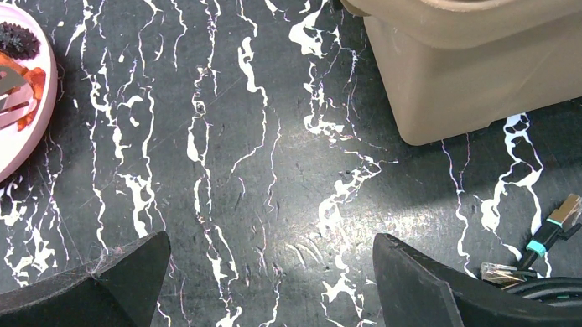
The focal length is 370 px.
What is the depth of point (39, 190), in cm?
32.4
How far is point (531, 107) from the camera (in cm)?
22.3
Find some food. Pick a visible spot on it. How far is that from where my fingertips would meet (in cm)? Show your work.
Where the fingertips would meet: pixel (267, 241), depth: about 14.9 cm
Food: pixel (5, 35), depth: about 33.9 cm
Ahead = object depth - fingertip depth = 33.9 - 14.9 = 19.0 cm
Right of the fingertips: about -25.7 cm
Down from the fingertips: about -17.1 cm
Straight-line distance = sqrt(ahead^2 + right^2 + down^2) = sqrt(19.0^2 + (-25.7)^2 + (-17.1)^2) = 36.2 cm
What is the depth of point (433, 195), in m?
0.248
